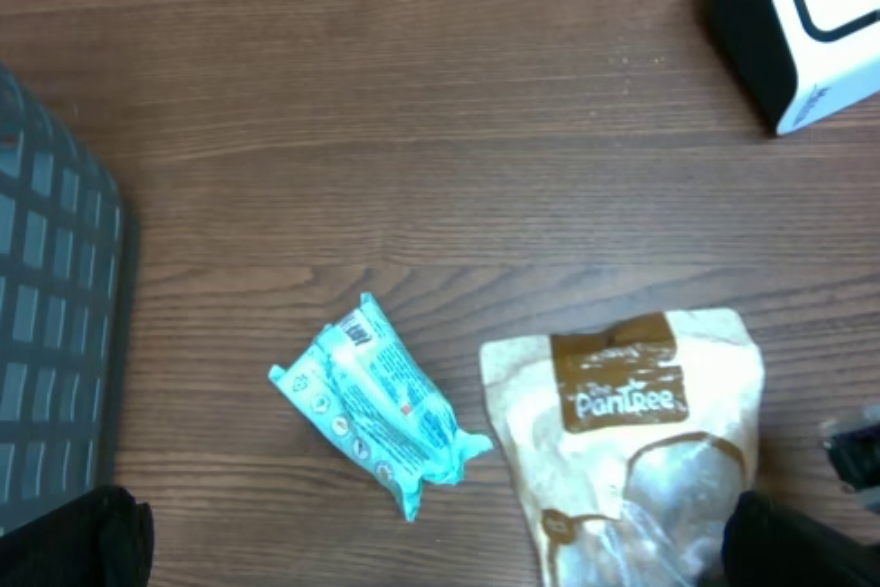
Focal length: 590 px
Q1. How far do the fingertips need to slide left or right to match up with the teal packet located at (357, 386)?
A1. left by 1.4 in

Q2. Is the snack packet located at (623, 404) less than 20 in from where the fingers end? Write 1 for yes and 0 for no.
A2. 1

Q3. Distance from the jaw tips to the teal packet located at (357, 386) along the approach axis?
A3. 8.5 in

